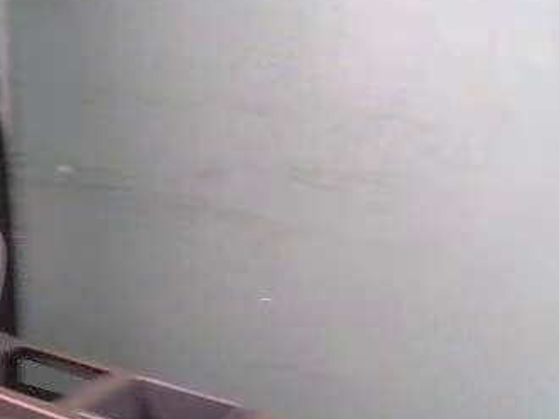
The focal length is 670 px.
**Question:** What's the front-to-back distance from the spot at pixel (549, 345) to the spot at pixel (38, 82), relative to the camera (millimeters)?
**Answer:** Roughly 169 mm.

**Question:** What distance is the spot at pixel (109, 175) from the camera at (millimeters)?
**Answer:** 902 mm from the camera.

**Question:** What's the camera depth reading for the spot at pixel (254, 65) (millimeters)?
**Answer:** Maybe 816 mm.

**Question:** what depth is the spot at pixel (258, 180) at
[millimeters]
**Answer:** 835 mm or so.

